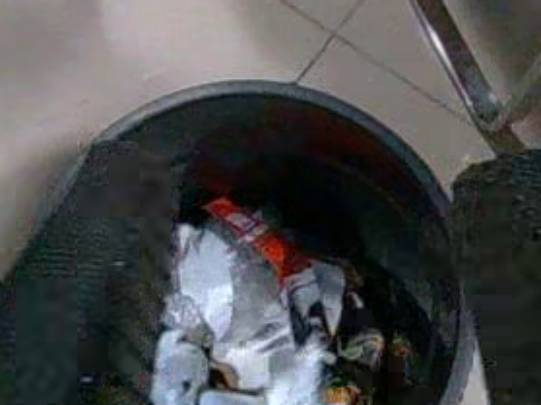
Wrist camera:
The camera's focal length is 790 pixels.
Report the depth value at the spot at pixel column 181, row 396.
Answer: 55.5 centimeters.
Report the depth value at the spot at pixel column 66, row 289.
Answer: 7.0 centimeters.
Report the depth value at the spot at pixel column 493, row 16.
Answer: 69.4 centimeters.
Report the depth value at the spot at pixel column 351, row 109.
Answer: 43.4 centimeters.
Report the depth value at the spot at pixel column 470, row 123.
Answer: 67.2 centimeters.
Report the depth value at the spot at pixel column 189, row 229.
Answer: 57.5 centimeters.
